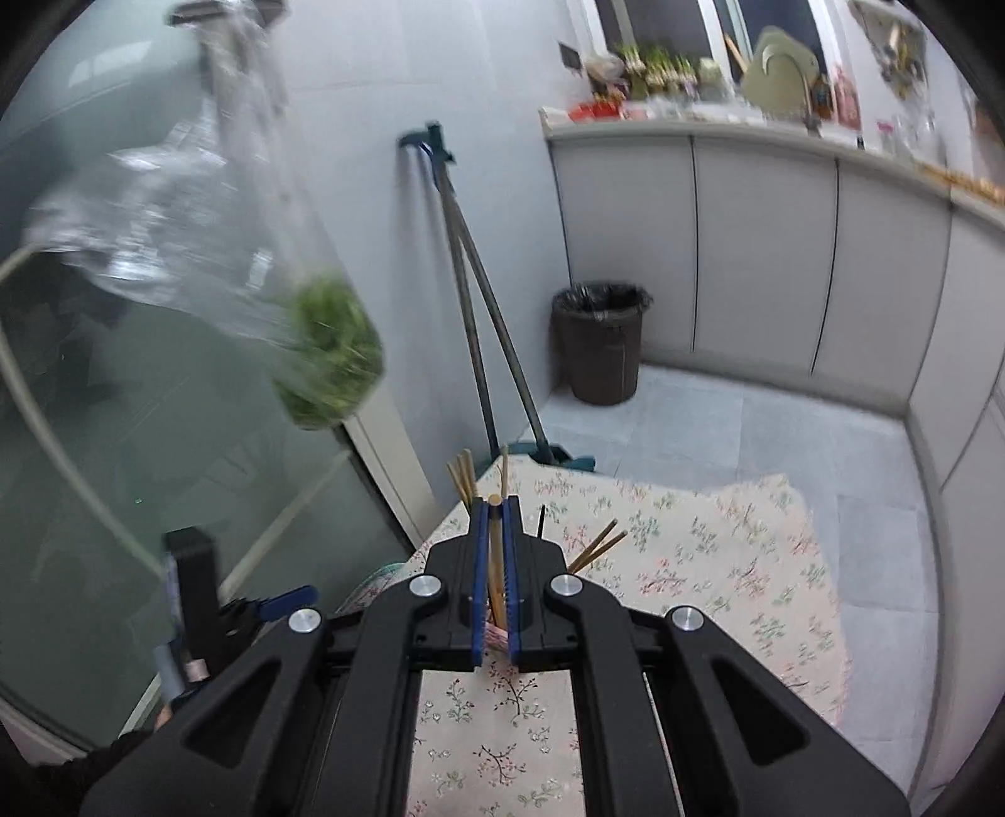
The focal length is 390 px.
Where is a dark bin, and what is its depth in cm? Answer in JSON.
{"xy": [598, 318], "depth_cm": 90.3}
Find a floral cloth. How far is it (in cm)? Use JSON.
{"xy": [738, 551], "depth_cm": 39.7}
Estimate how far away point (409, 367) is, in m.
0.656
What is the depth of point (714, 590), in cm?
37.2
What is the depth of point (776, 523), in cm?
39.8
